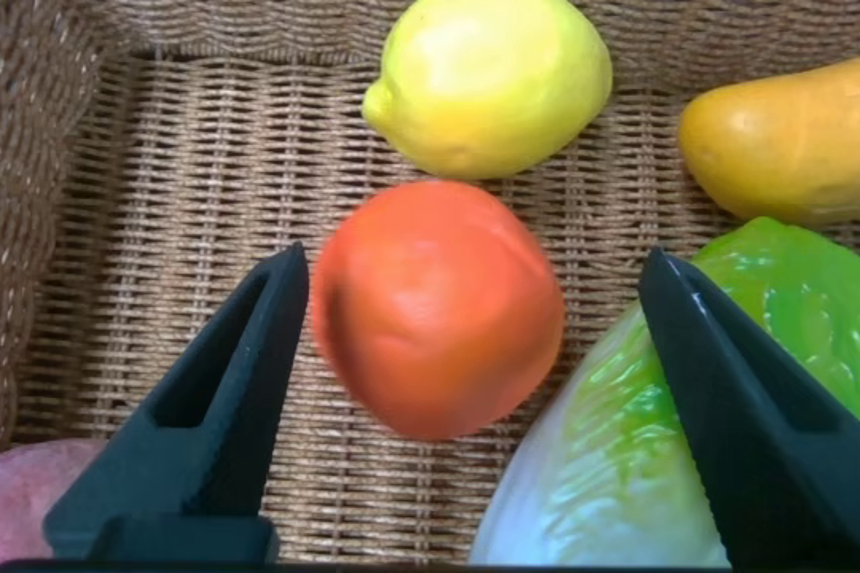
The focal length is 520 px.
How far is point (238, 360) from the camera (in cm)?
9.1
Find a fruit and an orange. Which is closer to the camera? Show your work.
Fruit: pixel (489, 89), depth ≈ 16.0 cm
Orange: pixel (440, 307), depth ≈ 12.5 cm
Depths: 12.5 < 16.0
Closer to the camera: orange
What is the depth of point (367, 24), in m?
0.206
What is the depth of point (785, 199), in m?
0.184
